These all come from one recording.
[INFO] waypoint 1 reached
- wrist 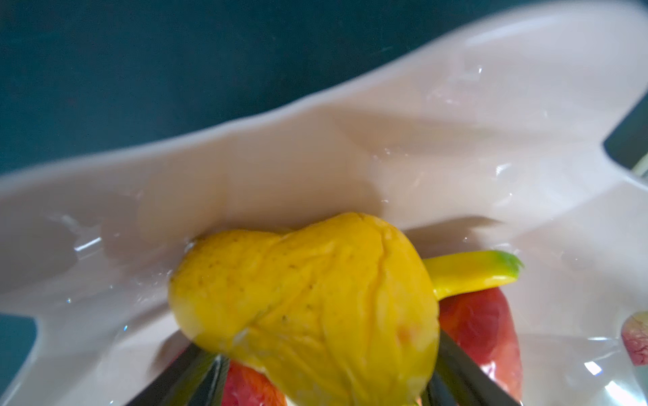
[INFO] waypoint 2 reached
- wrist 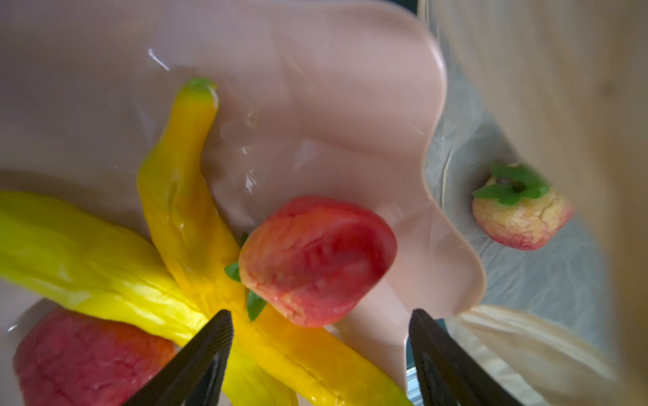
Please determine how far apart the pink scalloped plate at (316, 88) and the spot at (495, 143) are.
14.1 cm.
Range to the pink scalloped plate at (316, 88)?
7.3 cm.
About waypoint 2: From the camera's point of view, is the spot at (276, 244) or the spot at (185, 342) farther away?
The spot at (185, 342).
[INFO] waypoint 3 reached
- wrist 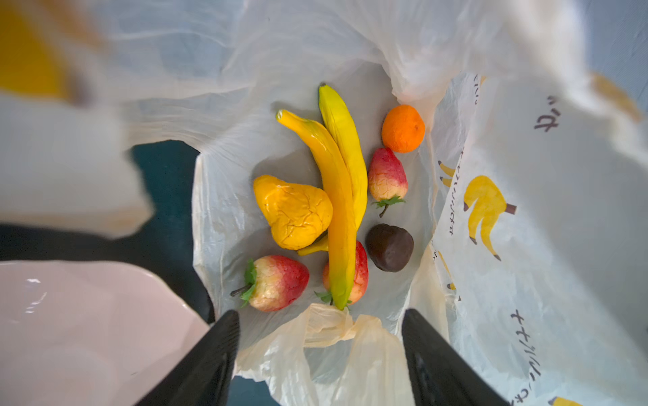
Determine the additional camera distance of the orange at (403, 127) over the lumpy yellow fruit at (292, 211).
7.4 cm.
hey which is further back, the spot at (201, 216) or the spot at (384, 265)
The spot at (384, 265).
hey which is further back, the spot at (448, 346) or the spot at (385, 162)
The spot at (385, 162).
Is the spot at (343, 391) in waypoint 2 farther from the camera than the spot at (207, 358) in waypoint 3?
Yes.
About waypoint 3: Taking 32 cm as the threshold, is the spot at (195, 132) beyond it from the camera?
No.
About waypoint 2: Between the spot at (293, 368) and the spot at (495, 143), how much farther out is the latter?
3.3 cm.
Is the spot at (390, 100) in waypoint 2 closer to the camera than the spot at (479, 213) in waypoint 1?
Yes.
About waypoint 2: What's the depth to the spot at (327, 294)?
9.0 cm.
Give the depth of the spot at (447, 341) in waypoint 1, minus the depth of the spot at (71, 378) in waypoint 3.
-9.9 cm.
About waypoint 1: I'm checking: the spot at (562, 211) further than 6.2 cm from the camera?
Yes.
